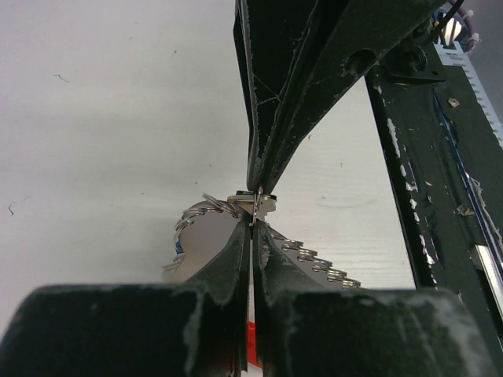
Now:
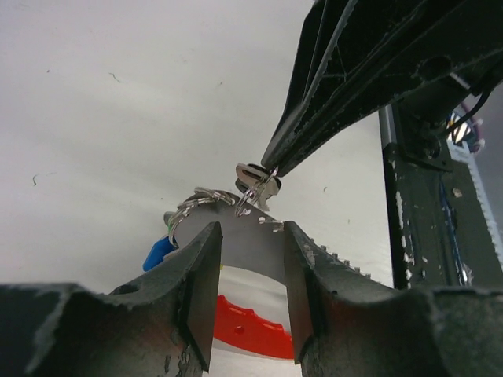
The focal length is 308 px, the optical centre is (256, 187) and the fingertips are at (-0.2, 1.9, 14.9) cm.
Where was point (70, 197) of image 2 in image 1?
[52, 217]
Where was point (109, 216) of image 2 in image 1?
[100, 227]
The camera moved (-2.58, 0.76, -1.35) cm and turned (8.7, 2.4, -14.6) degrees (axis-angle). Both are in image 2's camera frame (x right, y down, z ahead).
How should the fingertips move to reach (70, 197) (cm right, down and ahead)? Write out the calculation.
In image 1: (52, 217)
Lens distortion: small
With the camera's turn undone = (52, 217) rotated by (-8.7, -2.4, 14.6) degrees = (23, 209)
Parallax in x = 23 - 70 = -47 px
Pixels from centre = 23 - 256 = -233 px
Depth = (focal length * move right - pixels from centre * move ahead) / parallax = (308 * (-2.58) - (-233) * (-1.35)) / (-47) = (-794.64 - 314.55) / (-47) = -1109.19 / (-47) = 23.6 cm
Right of the camera: about -14.4 cm
Down from the camera: about 0.7 cm
Offset = (right, down, depth) - fingertips = (-14.4, 0.7, 23.6) - (-0.2, 1.9, 14.9) = (-14.2, -1.2, 8.7) cm
Is that point where the fingertips would close? no
